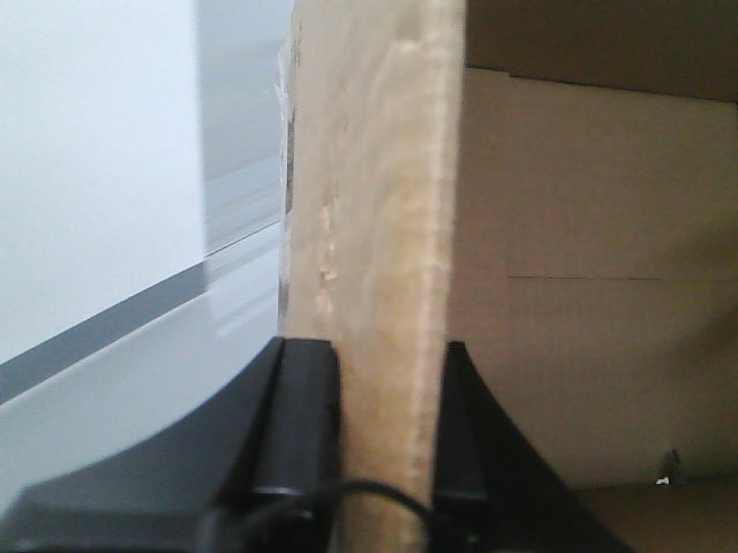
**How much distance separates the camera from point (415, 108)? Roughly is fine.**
8 cm.

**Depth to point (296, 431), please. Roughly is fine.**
8 cm.

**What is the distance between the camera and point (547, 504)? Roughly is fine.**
7 cm.

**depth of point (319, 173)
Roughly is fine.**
15 cm.

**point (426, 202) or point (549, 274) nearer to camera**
Point (426, 202).

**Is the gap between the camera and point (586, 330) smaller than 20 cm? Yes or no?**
No.

